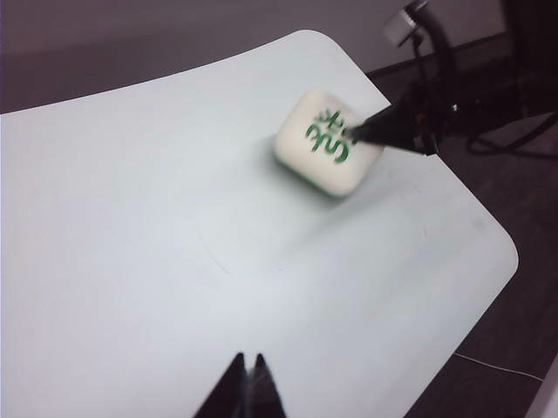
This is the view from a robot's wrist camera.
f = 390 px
the foam mahjong near <327, 144> fingertip range - 12.6 inches
